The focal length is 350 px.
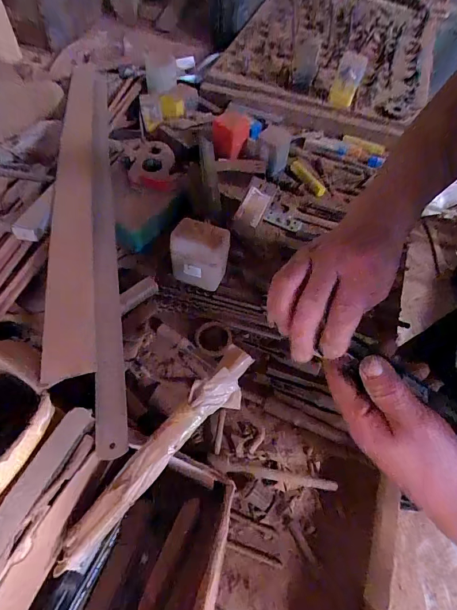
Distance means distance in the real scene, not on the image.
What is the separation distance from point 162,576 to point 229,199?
579 millimetres

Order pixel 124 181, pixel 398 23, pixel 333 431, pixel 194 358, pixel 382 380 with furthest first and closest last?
pixel 398 23 → pixel 124 181 → pixel 194 358 → pixel 333 431 → pixel 382 380

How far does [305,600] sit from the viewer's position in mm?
370

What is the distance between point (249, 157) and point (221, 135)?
11.2 cm

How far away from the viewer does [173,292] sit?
1.843 feet

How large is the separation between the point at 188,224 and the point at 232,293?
13.2 centimetres

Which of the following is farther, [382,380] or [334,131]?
[334,131]

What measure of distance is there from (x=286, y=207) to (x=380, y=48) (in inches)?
22.87

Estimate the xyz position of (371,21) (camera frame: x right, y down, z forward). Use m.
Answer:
(0.429, -0.848, 1.041)

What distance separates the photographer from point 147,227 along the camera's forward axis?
0.590 meters

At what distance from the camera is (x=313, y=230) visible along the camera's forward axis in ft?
2.147

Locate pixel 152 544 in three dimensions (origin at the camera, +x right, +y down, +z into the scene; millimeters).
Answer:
(-80, 250, 364)

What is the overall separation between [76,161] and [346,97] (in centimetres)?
59.9

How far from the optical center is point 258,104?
77.7 cm

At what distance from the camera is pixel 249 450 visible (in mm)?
445

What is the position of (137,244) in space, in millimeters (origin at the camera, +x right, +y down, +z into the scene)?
(-156, -104, 597)

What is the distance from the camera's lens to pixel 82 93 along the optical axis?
877mm

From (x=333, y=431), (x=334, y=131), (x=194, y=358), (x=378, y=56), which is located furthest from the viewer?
(x=378, y=56)

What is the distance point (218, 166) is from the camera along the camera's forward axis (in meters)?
0.670

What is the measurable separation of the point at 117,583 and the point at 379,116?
3.066 feet

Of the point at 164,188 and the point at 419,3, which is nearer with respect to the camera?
the point at 164,188

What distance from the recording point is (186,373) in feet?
1.622

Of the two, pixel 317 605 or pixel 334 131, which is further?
pixel 334 131
